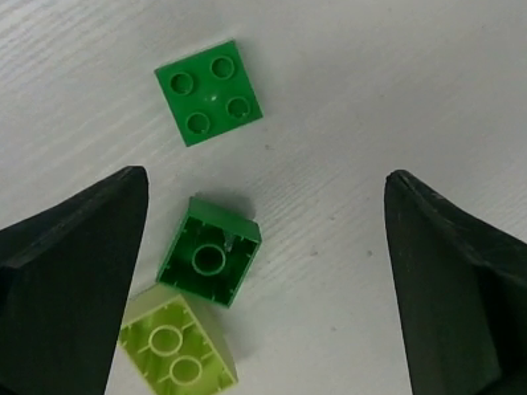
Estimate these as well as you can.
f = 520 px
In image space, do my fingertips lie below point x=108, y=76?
Yes.
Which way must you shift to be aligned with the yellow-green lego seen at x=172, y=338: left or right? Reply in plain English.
Relative to the gripper, the yellow-green lego seen at x=172, y=338 is on the left.
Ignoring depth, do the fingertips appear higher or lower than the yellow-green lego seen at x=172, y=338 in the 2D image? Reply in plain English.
The fingertips are higher in the 2D image.
